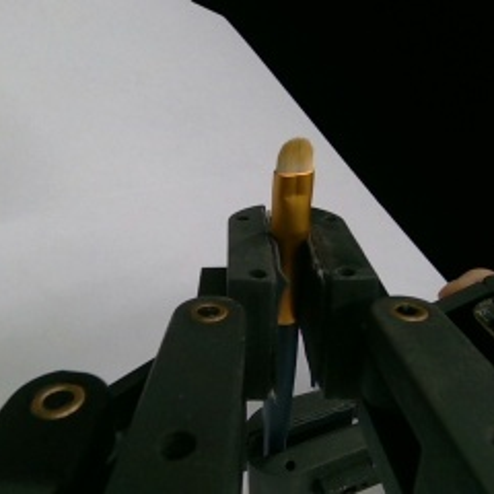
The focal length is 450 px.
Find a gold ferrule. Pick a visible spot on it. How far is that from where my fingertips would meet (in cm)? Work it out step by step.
Where the fingertips would meet: pixel (272, 227), depth ≈ 10.8 cm
Gold ferrule: pixel (293, 184), depth ≈ 9.7 cm
Ahead = object depth - fingertip depth = 9.7 - 10.8 = -1.1 cm
Right of the fingertips ≈ 0.4 cm
Down from the fingertips ≈ -0.9 cm
Distance = sqrt(ahead^2 + right^2 + down^2) = sqrt((-1.1)^2 + 0.4^2 + (-0.9)^2) = 1.5 cm
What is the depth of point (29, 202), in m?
0.206
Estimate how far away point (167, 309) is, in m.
0.222
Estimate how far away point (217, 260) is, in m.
0.267
